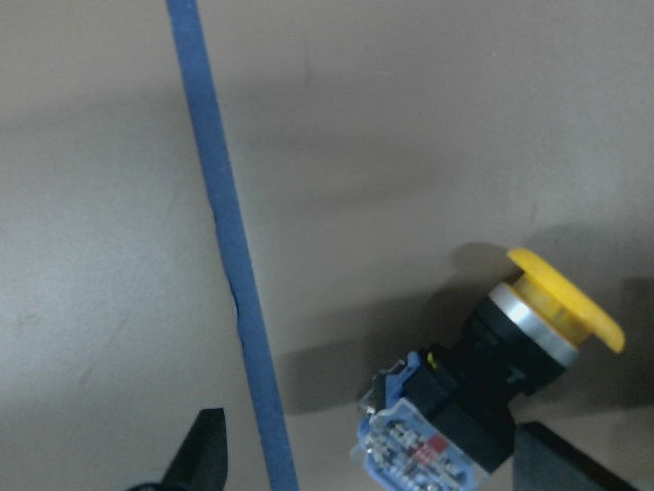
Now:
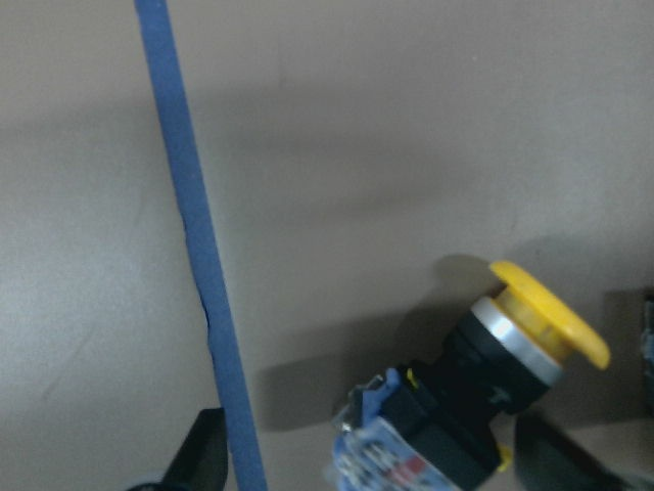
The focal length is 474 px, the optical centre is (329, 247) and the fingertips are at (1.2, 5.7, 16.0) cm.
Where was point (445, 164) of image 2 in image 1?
[465, 156]
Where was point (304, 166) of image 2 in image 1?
[328, 158]
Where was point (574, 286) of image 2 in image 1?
[592, 274]
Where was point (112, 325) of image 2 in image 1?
[146, 313]
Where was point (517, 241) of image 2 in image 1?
[536, 230]
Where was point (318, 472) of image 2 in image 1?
[344, 452]
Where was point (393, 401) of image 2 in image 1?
[414, 383]
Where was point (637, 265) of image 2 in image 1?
out of view
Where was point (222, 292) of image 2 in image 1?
[251, 280]
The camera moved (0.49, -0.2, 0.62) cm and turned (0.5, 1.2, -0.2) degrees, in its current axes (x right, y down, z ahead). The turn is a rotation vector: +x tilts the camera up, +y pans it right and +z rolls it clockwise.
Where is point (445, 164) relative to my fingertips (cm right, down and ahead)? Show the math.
In image 1: (465, 156)
Lens distortion: small
Corrected for the turn = (465, 156) rotated by (-0.5, -1.2, 0.2) degrees = (454, 161)
Parallax in x = 454 - 445 = 9 px, too small to triangulate
Depth ≈ 14.8 cm
Right of the camera = (x - centre x) · depth / focal length = (445 - 329) · 14.8 / 474 = 3.6 cm
Down from the camera = (y - centre y) · depth / focal length = (164 - 247) · 14.8 / 474 = -2.6 cm
Offset = (right, down, depth) - fingertips = (3.6, -2.6, 14.8) - (1.2, 5.7, 16.0) = (2.4, -8.3, -1.2) cm
Is that point where the fingertips would close? no
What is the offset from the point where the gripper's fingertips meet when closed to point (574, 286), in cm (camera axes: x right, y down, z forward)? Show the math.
In image 1: (592, 274)
Lens distortion: small
Corrected for the turn = (592, 274) rotated by (-0.5, -1.2, 0.2) degrees = (579, 279)
Parallax in y = 279 - 286 = -7 px, too small to triangulate
Depth ≈ 15.0 cm
Right of the camera = (x - centre x) · depth / focal length = (574 - 329) · 15.0 / 474 = 7.8 cm
Down from the camera = (y - centre y) · depth / focal length = (286 - 247) · 15.0 / 474 = 1.2 cm
Offset = (right, down, depth) - fingertips = (7.8, 1.2, 15.0) - (1.2, 5.7, 16.0) = (6.6, -4.5, -1.0) cm
Is that point where the fingertips would close? no
